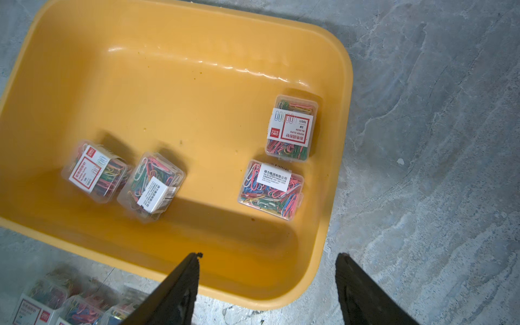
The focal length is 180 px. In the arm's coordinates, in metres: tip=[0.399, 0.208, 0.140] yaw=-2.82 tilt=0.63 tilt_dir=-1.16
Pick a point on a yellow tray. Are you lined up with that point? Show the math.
Yellow tray: at (174, 70)
Going straight down, the gripper lands at: (272, 223)
Offset right in the picture: about -0.138 m
Offset up in the picture: about 0.193 m
Picture right, in the arm's axes = (cos(yaw), sin(yaw)) = (cos(-2.82), sin(-2.82)) = (-0.949, -0.316)
Picture up, in the arm's axes = (-sin(yaw), cos(yaw)) = (0.316, -0.949)
Move = offset right * picture right + offset up * picture up = -0.138 * (-0.949, -0.316) + 0.193 * (0.316, -0.949) = (0.192, -0.140) m
Goal = tip + move = (0.399, 0.208) + (0.192, -0.140) = (0.591, 0.068) m
Distance to move = sqrt(0.192^2 + (-0.140)^2) = 0.238 m
Lined up (within 0.02 m)? 0.238 >= 0.02, so no
